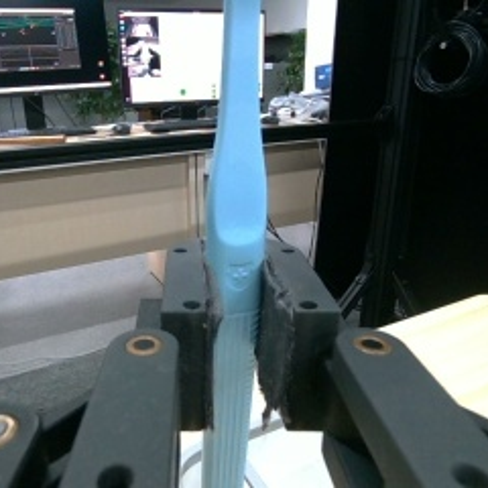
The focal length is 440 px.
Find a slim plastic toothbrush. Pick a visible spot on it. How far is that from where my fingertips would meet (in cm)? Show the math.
Where the fingertips would meet: pixel (235, 269), depth: about 11.2 cm
Slim plastic toothbrush: pixel (238, 177), depth: about 8.7 cm
Ahead = object depth - fingertip depth = 8.7 - 11.2 = -2.5 cm
Right of the fingertips: about -0.2 cm
Down from the fingertips: about -1.9 cm
Straight-line distance = sqrt(ahead^2 + right^2 + down^2) = sqrt((-2.5)^2 + (-0.2)^2 + (-1.9)^2) = 3.1 cm
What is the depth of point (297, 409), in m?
0.079
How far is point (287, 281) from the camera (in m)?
0.086
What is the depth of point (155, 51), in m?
1.626
